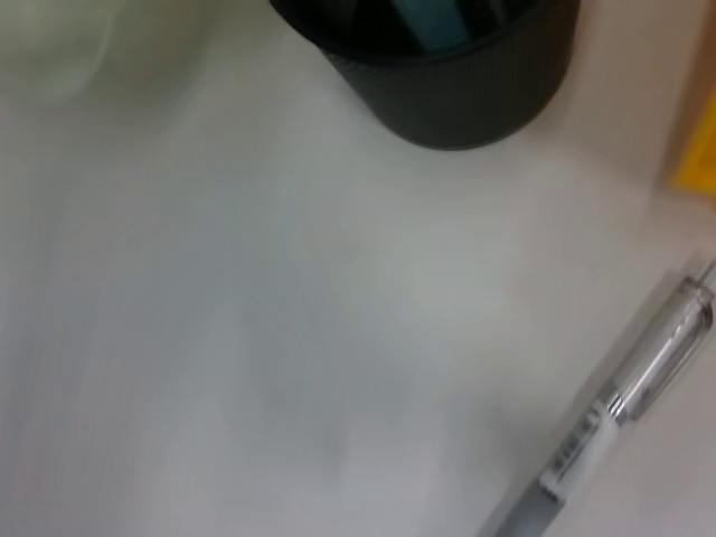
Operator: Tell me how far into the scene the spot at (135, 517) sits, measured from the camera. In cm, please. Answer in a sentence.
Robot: Relative to the camera, the spot at (135, 517) sits at a depth of 27.5 cm.
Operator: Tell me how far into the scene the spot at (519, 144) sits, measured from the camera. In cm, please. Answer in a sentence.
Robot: Relative to the camera, the spot at (519, 144) sits at a depth of 24.3 cm.
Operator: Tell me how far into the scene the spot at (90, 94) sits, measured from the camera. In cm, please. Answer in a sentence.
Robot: Relative to the camera, the spot at (90, 94) sits at a depth of 28.7 cm.
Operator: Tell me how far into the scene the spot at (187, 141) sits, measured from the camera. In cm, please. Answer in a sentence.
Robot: Relative to the camera, the spot at (187, 141) sits at a depth of 27.5 cm.
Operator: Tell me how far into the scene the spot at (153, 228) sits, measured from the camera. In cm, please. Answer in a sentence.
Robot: Relative to the camera, the spot at (153, 228) sits at a depth of 27.8 cm.
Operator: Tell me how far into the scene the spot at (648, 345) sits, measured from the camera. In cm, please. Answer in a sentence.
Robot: Relative to the camera, the spot at (648, 345) sits at a depth of 23.0 cm.
